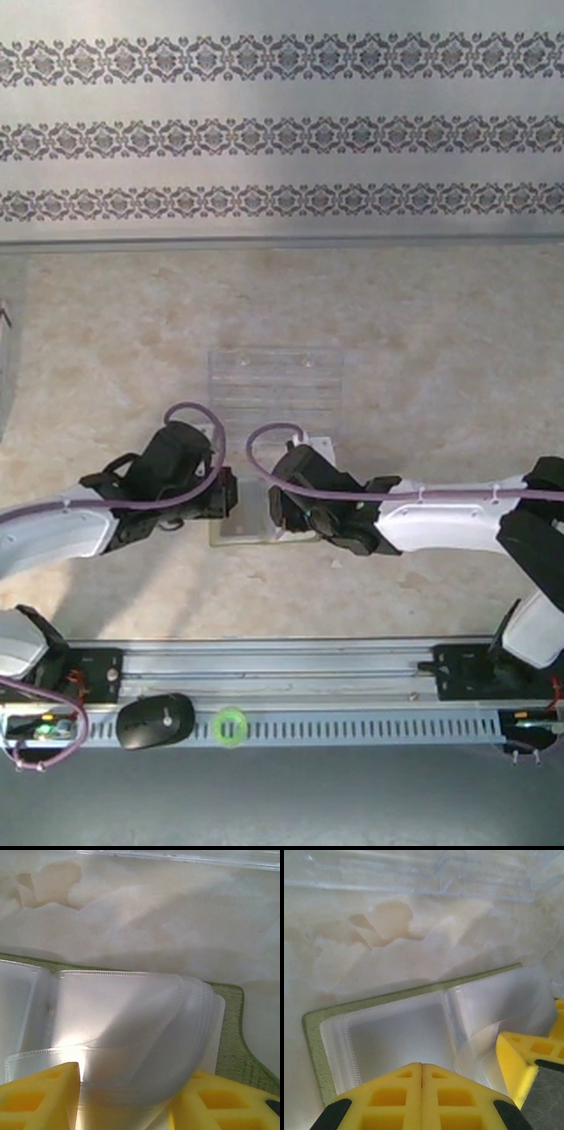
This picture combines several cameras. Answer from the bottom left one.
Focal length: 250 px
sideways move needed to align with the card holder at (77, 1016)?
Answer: left by 2 centimeters
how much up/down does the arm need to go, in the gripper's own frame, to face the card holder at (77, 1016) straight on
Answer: up by 1 centimeter
